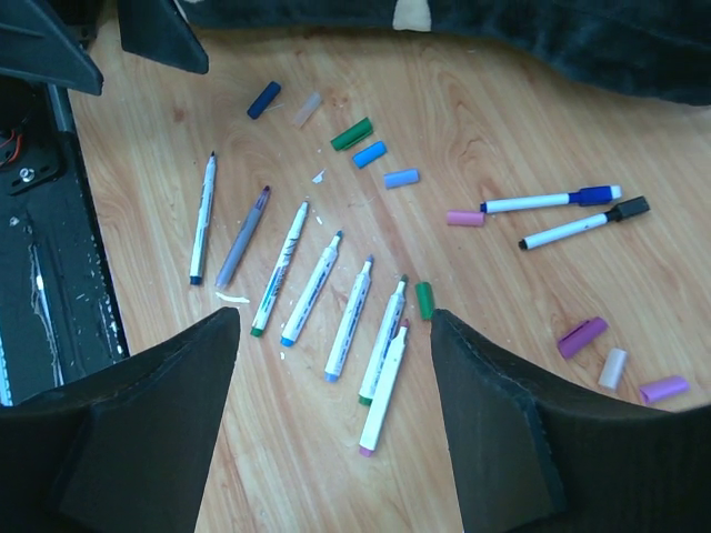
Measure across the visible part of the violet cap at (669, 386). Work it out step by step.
Physical size ≈ 3.5 cm
Edges: (641, 396), (687, 381)
Size in the image = √((687 - 641)² + (396 - 381)²) = 48 px
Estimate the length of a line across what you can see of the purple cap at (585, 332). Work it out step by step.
Physical size ≈ 4.2 cm
Edges: (560, 352), (603, 318)
Size in the image = √((603 - 560)² + (352 - 318)²) = 55 px
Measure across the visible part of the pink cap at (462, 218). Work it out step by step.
Physical size ≈ 3.0 cm
Edges: (447, 218), (483, 218)
Size in the image = 483 - 447 = 36 px
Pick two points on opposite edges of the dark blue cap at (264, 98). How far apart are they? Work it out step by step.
Physical size ≈ 4.4 cm
Edges: (249, 117), (278, 83)
Size in the image = √((278 - 249)² + (117 - 83)²) = 45 px
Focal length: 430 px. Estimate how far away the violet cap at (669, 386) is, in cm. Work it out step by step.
Distance from the camera = focal length × physical size / size in the image = 430 × 3.5 / 48 = 31.4 cm
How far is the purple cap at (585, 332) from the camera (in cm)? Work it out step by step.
Distance from the camera = focal length × physical size / size in the image = 430 × 4.2 / 55 = 32.8 cm
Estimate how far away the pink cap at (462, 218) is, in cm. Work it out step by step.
Distance from the camera = focal length × physical size / size in the image = 430 × 3.0 / 36 = 35.8 cm
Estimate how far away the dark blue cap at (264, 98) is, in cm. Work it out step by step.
Distance from the camera = focal length × physical size / size in the image = 430 × 4.4 / 45 = 42.0 cm
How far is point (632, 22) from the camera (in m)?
0.292
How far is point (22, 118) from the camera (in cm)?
46.2
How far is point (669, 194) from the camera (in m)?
0.353
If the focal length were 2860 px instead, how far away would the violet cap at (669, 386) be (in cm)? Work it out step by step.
Distance from the camera = focal length × physical size / size in the image = 2860 × 3.5 / 48 = 208.5 cm
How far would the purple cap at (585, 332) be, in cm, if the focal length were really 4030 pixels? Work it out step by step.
Distance from the camera = focal length × physical size / size in the image = 4030 × 4.2 / 55 = 307.7 cm
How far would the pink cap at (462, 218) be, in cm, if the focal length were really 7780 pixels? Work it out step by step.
Distance from the camera = focal length × physical size / size in the image = 7780 × 3.0 / 36 = 648.3 cm
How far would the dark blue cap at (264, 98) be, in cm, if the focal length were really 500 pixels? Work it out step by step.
Distance from the camera = focal length × physical size / size in the image = 500 × 4.4 / 45 = 48.9 cm
